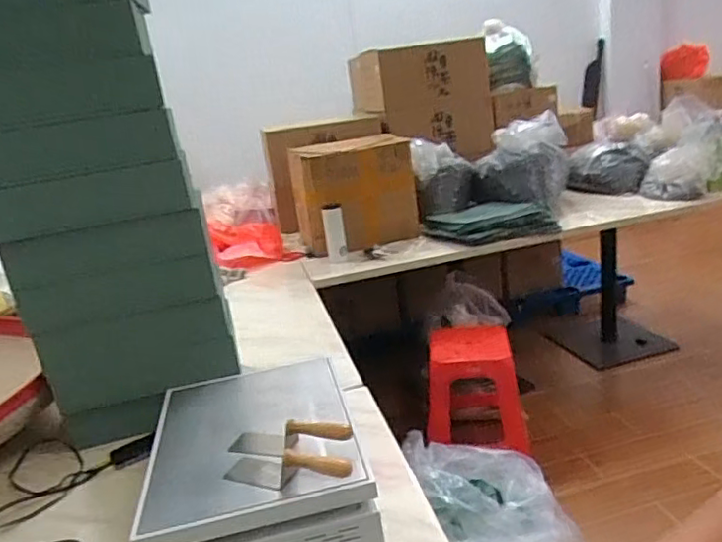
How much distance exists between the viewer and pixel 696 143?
2.46m

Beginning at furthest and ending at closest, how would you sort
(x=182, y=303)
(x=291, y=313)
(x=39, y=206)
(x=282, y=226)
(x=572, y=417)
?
(x=282, y=226) → (x=572, y=417) → (x=291, y=313) → (x=182, y=303) → (x=39, y=206)

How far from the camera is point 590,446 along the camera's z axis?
7.027ft

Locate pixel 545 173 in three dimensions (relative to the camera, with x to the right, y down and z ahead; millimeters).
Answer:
(768, -405, 2480)

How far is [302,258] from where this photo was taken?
2.28 m

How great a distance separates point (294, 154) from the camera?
2.45 m

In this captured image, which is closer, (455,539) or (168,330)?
(168,330)

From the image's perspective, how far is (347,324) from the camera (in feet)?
7.74

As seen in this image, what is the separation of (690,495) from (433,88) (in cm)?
186.6

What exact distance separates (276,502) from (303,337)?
85.5 centimetres

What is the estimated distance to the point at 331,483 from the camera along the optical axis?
773 millimetres

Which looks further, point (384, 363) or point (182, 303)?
point (384, 363)

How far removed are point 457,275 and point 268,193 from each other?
965 millimetres

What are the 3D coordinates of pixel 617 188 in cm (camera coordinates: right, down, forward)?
(113.1, -36.3, 262.5)

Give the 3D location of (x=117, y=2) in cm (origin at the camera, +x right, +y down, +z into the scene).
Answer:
(-39.0, -42.9, 95.3)

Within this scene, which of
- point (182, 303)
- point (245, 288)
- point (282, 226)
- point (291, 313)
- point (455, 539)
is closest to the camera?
point (182, 303)

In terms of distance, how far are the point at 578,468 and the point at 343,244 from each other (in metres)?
1.14

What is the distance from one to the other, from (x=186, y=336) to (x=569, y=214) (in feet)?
5.85

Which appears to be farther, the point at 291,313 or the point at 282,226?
the point at 282,226

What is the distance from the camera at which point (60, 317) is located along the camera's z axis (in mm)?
1089

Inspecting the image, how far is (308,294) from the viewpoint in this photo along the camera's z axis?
6.251 feet

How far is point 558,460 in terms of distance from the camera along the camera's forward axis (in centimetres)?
208.8

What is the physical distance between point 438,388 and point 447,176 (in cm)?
93.8
